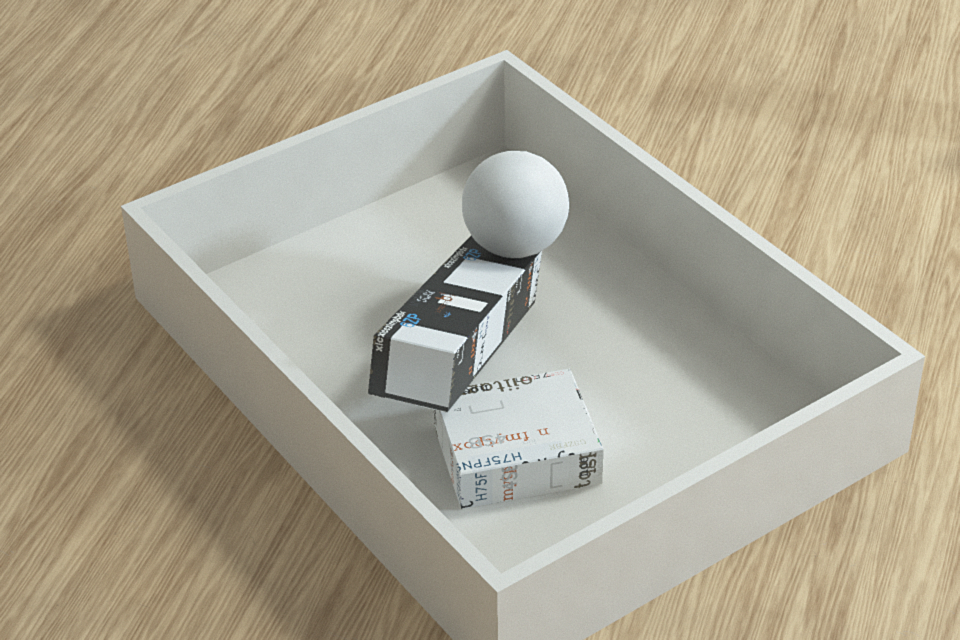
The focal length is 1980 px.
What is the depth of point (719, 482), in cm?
106.4
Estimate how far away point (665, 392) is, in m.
1.211
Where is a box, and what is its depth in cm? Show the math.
Location: (519, 439)
Opposite edges: (442, 451), (592, 424)
Size in pixels = √((592 − 442)² + (451 − 424)²) = 152 px
Real size ≈ 8.8 cm
Distance from the camera = focal length × real size ÷ size in pixels = 1980 × 8.8 ÷ 152 = 114.6 cm
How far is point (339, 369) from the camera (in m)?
1.231
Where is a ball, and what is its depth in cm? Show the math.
Location: (515, 204)
Opposite edges: (462, 204), (568, 204)
Size in pixels = 568 − 462 = 106 px
Real size ≈ 6.5 cm
Distance from the camera = focal length × real size ÷ size in pixels = 1980 × 6.5 ÷ 106 = 121.4 cm
